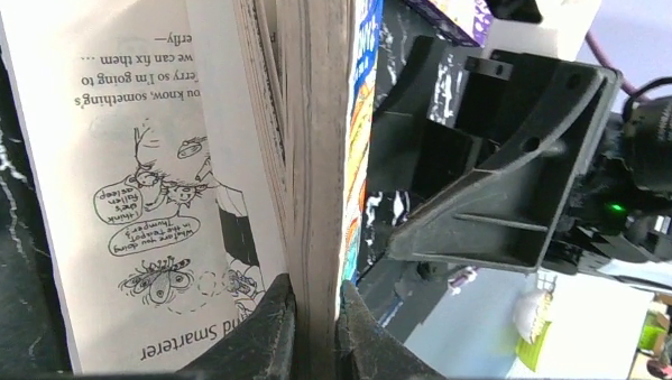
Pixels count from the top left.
Comparing pixel 153,240 and pixel 366,247, the smaller distance from the camera belongs to pixel 153,240.
Comparing pixel 327,192 and pixel 608,325, the smaller distance from the camera belongs to pixel 327,192.
Comparing pixel 117,344 and pixel 475,161, the smaller distance from the camera belongs to pixel 117,344.
The camera sees pixel 412,64 at a depth of 31.5 cm.
Taking depth into account, pixel 117,344 and pixel 153,240 are 4.9 cm apart.
Going straight from pixel 475,161 to pixel 412,64 covers 7.4 cm.
The estimated distance from pixel 366,247 to pixel 608,325 is 290.3 cm.
